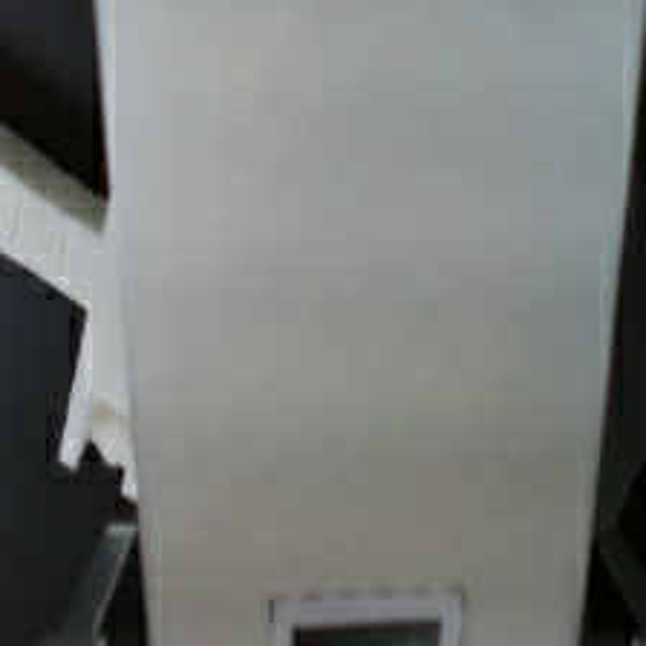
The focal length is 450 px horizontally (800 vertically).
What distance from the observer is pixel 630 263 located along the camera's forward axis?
0.27 metres

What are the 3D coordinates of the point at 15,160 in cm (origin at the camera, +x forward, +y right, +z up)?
(21.2, -14.5, 4.1)

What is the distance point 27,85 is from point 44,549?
5.78 inches

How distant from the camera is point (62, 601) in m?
0.27

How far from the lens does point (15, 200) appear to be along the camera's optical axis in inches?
8.16

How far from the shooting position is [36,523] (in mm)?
260

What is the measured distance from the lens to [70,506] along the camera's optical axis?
26.1cm

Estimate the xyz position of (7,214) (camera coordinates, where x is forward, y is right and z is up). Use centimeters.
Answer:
(20.7, -14.5, 2.6)

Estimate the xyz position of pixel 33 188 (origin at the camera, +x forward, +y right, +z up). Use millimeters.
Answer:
(210, -135, 33)

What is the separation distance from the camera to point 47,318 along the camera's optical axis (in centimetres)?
23.8

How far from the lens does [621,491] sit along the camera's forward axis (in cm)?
29.9

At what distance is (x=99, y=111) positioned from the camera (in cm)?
22.3

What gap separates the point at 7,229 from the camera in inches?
8.18

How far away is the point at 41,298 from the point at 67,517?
75mm

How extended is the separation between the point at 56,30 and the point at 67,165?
0.04 m
